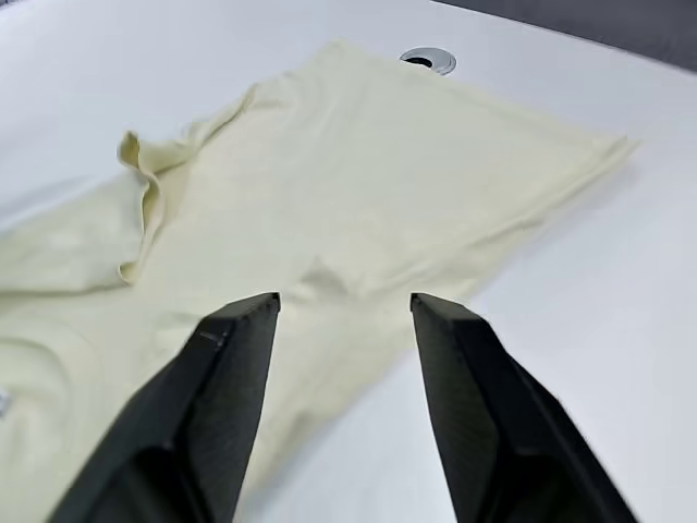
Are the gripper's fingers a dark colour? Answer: Yes, they are
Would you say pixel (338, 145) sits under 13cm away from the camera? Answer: No
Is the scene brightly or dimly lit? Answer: Brightly lit
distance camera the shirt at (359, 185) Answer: 26.3cm
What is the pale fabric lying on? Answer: A white table
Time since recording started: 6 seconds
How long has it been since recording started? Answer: 6 seconds
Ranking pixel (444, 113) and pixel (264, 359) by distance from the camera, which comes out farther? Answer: Pixel (444, 113)
